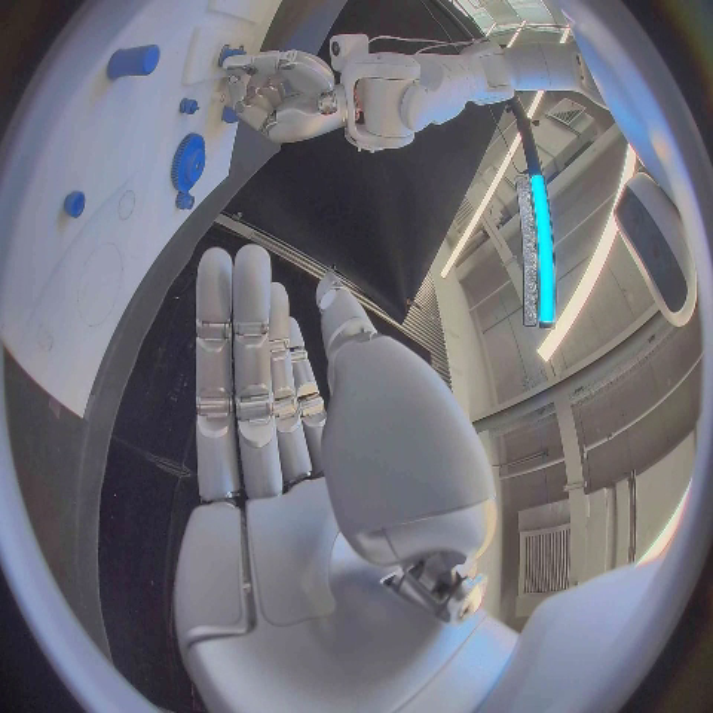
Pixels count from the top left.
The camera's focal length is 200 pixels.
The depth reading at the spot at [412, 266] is 132.7 centimetres.
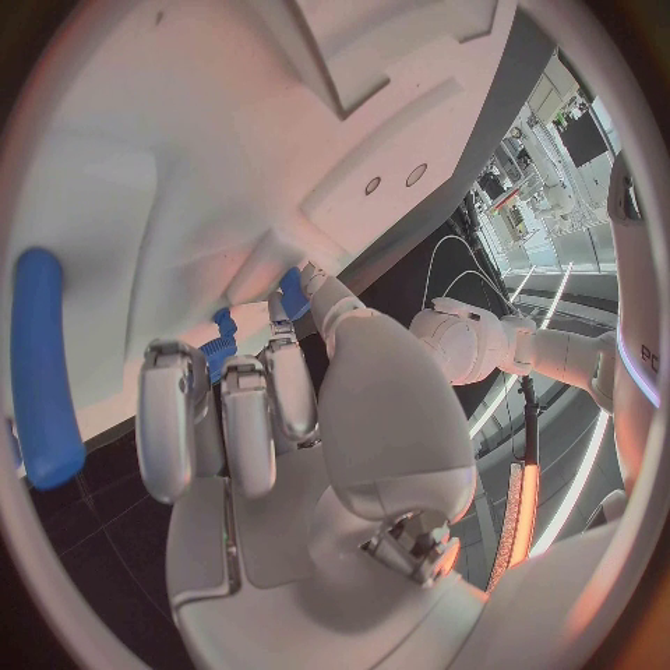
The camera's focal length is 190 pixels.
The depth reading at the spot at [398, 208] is 16.8 centimetres.
